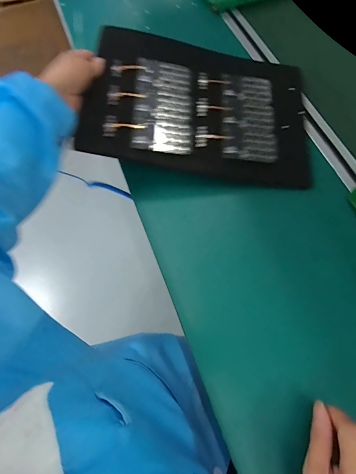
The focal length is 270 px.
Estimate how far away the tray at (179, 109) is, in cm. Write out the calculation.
Endpoints: (83, 94), (306, 138)
Physical size ≈ 35.1 cm
Size in the image = √((306 - 83)² + (138 - 94)²) = 227 px
Depth = focal length × physical size / size in the image = 270 × 35.1 / 227 = 41.7 cm
